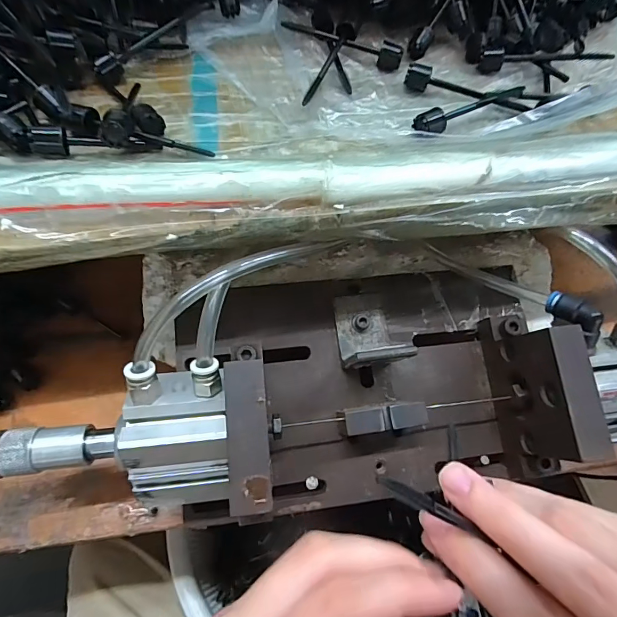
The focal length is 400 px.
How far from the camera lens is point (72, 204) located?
18.9 centimetres

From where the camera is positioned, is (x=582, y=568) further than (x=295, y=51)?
No

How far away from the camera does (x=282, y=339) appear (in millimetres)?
274

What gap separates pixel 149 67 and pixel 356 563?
0.306 metres

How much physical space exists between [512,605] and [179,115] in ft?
0.926

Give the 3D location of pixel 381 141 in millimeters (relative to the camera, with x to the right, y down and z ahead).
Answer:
(44, -101, 243)

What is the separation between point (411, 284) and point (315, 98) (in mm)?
142

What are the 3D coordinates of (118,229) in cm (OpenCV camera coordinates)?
(-9.1, -3.8, 19.4)

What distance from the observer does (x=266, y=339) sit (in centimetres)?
27.2

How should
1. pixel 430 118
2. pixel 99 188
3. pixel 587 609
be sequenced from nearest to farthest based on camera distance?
pixel 587 609 → pixel 99 188 → pixel 430 118

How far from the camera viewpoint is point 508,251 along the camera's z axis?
0.323 metres

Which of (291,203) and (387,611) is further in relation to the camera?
(291,203)

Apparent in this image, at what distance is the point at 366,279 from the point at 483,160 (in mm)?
107

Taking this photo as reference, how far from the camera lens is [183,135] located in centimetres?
23.5

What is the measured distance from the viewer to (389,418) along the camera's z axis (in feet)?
0.783

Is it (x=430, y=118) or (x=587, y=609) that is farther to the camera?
(x=430, y=118)

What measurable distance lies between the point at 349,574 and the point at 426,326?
7.25 inches

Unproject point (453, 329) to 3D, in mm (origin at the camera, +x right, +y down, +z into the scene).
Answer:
(103, 15, 286)

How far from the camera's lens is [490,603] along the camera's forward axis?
0.135 m

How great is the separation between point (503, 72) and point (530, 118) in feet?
0.369

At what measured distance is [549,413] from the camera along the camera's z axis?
224 mm

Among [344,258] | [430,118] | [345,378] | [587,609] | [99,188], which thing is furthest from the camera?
[344,258]

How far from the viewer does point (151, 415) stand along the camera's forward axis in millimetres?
202
